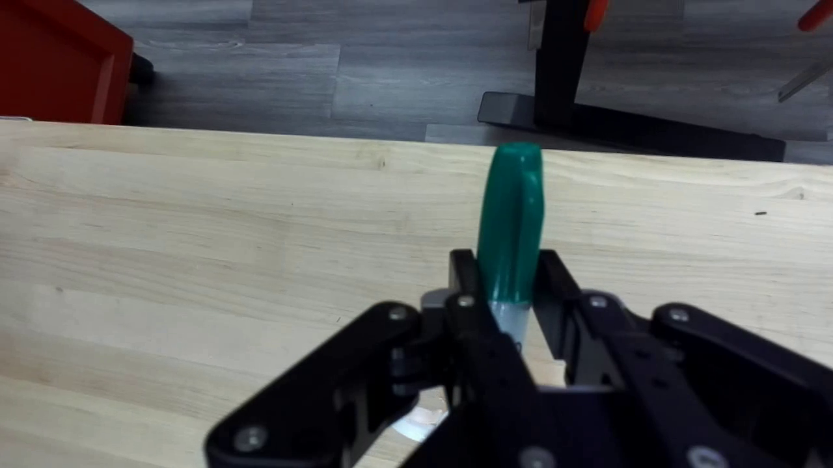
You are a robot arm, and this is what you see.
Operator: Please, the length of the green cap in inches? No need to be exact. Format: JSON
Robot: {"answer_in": 2}
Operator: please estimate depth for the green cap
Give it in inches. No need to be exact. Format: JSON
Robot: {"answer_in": 6}
